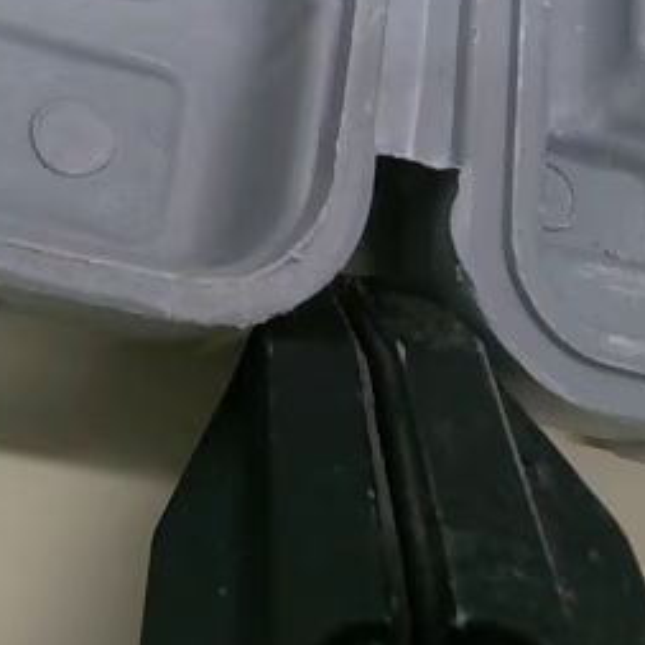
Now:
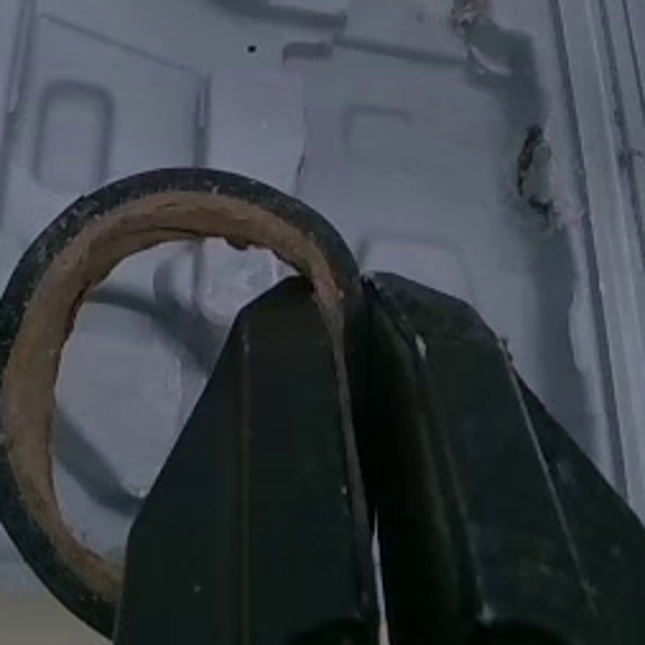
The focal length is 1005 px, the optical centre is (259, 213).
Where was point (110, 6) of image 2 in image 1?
out of view
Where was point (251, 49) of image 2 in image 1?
out of view
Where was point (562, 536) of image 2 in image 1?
on the gripper
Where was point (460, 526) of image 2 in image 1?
on the gripper
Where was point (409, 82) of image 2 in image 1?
out of view
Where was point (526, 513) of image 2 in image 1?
on the gripper
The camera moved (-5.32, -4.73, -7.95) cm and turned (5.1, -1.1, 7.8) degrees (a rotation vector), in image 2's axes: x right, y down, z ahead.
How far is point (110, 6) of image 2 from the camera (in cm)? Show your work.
In image 1: out of view, so can't triangulate
Depth by eye: about 20.1 cm
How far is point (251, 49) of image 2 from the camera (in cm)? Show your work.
In image 1: out of view, so can't triangulate
Depth by eye: about 20.6 cm
